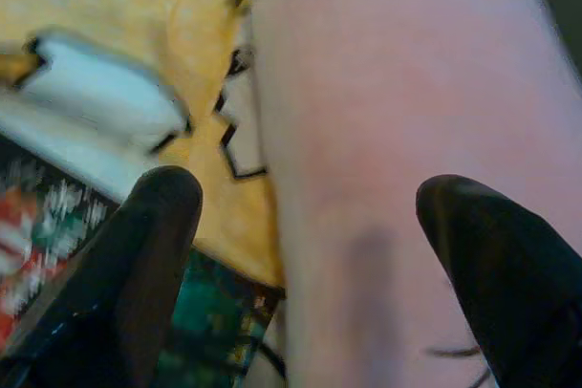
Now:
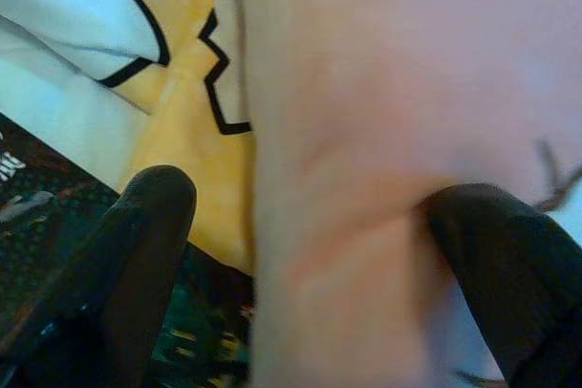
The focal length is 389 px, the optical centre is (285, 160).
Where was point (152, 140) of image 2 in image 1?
hidden
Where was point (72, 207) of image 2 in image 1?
hidden
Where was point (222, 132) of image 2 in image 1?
[235, 180]
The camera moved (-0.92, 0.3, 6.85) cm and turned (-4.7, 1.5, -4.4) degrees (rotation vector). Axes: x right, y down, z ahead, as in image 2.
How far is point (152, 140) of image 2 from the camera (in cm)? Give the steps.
In image 1: hidden, so can't triangulate
Depth by eye ≈ 18.3 cm
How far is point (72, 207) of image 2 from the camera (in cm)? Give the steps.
In image 1: hidden, so can't triangulate
Depth by eye ≈ 15.1 cm
